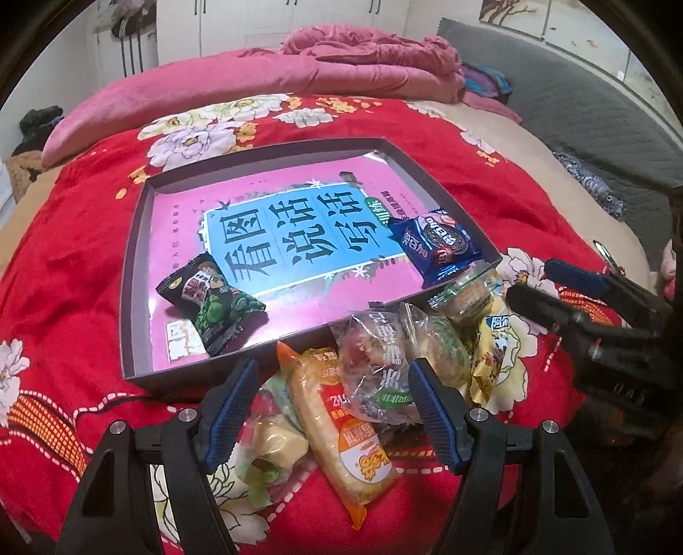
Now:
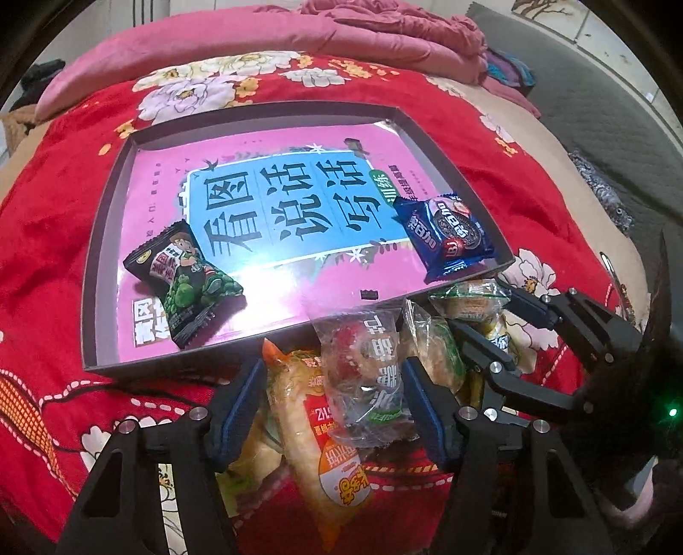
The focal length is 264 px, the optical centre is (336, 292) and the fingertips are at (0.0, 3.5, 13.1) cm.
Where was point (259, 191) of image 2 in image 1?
[270, 225]
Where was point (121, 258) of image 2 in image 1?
[152, 286]
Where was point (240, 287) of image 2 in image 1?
[262, 304]
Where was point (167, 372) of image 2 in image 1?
[200, 380]
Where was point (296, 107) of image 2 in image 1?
[292, 148]
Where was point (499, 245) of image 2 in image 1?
[486, 247]
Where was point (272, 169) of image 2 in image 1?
[279, 205]
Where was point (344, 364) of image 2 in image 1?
[354, 350]
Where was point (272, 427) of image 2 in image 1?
[293, 417]
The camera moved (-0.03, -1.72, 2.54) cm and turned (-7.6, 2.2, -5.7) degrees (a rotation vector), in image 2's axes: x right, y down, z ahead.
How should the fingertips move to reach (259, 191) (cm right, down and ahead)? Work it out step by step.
Same point in image 1: (270, 225)
Lens distortion: too large to triangulate
Depth ≈ 19.0 cm
Right of the camera ≈ -6.1 cm
Down from the camera ≈ -8.0 cm
Offset = (right, down, depth) - fingertips = (-6.1, -8.0, 19.0) - (0.0, 3.5, 13.1) = (-6.1, -11.5, 5.9) cm
Between the fingers? no
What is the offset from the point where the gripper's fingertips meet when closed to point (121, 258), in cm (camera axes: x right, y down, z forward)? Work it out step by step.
Same point in image 1: (152, 286)
Lens distortion: too large to triangulate
Depth ≈ 14.2 cm
Right of the camera ≈ -15.5 cm
Down from the camera ≈ -2.5 cm
Offset = (right, down, depth) - fingertips = (-15.5, -2.5, 14.2) - (0.0, 3.5, 13.1) = (-15.5, -6.0, 1.1) cm
Between the fingers? no
